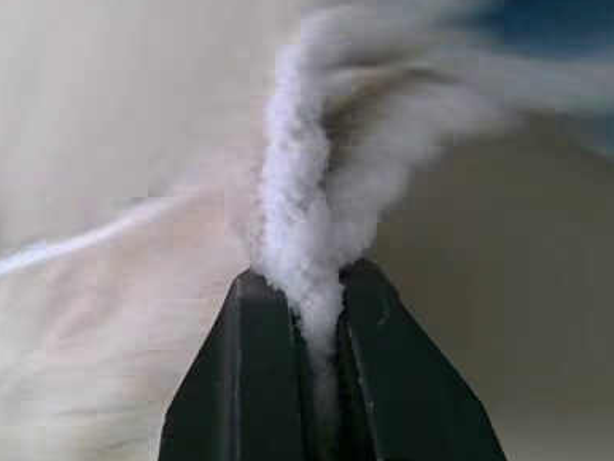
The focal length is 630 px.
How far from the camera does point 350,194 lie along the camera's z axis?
90 mm

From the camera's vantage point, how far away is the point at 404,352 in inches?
2.76

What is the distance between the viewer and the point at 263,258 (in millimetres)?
82

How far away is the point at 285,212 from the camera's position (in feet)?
0.277

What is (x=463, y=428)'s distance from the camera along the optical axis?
0.065m

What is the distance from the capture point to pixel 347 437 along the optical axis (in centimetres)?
6.8

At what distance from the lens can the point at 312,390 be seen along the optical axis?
7.2 cm
